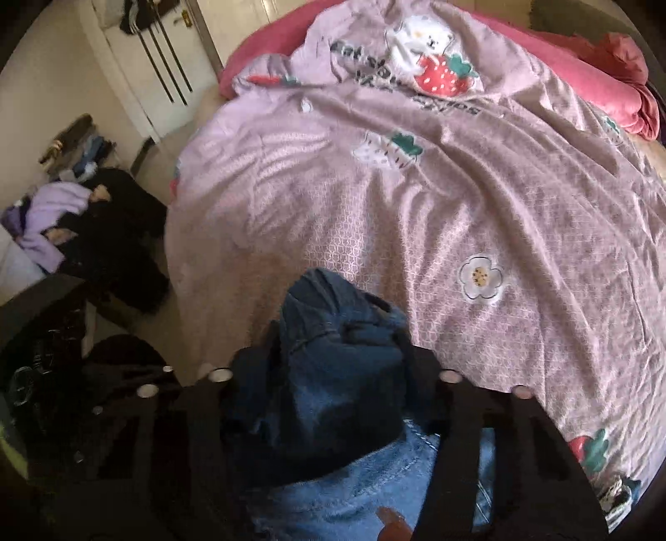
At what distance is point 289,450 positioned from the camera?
74 mm

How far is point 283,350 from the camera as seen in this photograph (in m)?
0.090

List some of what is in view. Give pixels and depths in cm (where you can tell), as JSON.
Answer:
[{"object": "white door", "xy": [167, 63]}, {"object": "pants", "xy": [325, 333], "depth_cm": 8.6}, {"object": "pink blanket", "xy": [604, 71]}]

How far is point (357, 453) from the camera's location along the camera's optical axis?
0.230ft

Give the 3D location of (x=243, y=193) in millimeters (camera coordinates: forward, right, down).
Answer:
(204, -76, -62)

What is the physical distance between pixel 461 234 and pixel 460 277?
34 mm

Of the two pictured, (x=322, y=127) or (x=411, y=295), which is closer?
(x=411, y=295)

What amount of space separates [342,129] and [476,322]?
22.1 centimetres

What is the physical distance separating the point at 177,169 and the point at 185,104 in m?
2.329

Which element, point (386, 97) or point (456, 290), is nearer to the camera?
point (456, 290)

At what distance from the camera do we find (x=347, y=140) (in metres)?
0.230

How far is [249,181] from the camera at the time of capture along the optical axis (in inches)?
8.21

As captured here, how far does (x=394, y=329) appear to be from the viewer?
94 mm

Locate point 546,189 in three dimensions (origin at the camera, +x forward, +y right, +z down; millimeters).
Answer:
(148, 175, -62)

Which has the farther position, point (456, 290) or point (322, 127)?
point (322, 127)

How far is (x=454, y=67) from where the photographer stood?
245mm

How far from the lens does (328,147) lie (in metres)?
0.227

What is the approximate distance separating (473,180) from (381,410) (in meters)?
0.179
